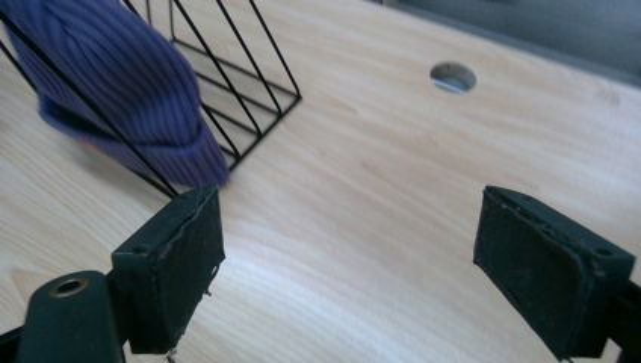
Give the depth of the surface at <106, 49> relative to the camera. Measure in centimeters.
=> 18.5 cm
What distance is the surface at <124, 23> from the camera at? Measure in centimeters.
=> 18.3 cm
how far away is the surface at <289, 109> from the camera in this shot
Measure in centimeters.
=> 32.9 cm
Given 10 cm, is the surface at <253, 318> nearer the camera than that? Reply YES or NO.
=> NO
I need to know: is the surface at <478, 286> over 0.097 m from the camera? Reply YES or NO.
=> YES
